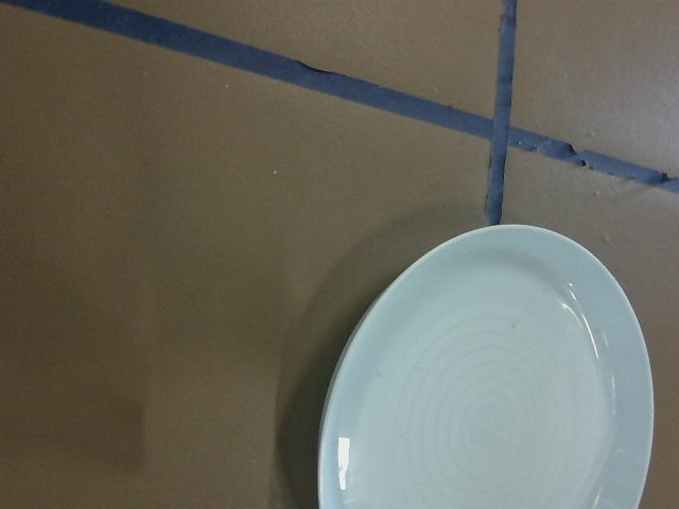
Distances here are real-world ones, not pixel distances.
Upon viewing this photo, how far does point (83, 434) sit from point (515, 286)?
0.611ft

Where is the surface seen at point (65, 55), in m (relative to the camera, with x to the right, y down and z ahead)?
(-0.088, -0.065, 0.158)

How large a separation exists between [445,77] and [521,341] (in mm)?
128

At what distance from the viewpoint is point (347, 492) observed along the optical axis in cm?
19.4

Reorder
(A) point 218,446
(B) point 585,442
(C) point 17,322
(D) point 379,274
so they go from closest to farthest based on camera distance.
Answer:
(C) point 17,322, (A) point 218,446, (D) point 379,274, (B) point 585,442

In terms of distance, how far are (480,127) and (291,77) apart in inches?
3.67

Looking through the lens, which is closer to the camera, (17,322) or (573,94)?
(17,322)

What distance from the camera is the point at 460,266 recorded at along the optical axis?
21.4 cm

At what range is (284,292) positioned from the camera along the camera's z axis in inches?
7.44

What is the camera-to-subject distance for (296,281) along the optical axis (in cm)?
19.1

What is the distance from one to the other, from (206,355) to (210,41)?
0.371ft

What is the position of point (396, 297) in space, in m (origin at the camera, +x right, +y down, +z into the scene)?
(0.022, 0.016, 0.195)

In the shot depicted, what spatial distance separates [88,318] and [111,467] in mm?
50

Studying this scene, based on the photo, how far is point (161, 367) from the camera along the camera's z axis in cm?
17.0

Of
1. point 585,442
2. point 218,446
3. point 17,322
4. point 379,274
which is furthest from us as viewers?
point 585,442

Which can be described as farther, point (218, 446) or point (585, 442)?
point (585, 442)

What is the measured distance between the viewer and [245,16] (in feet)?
0.602

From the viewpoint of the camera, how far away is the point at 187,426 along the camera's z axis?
0.569 feet

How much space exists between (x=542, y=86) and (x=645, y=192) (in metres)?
0.094

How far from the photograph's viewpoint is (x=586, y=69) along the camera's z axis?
0.856ft

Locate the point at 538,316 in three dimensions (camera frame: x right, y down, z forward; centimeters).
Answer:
(9.7, 2.9, 24.0)

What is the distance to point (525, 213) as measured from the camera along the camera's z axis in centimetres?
24.2
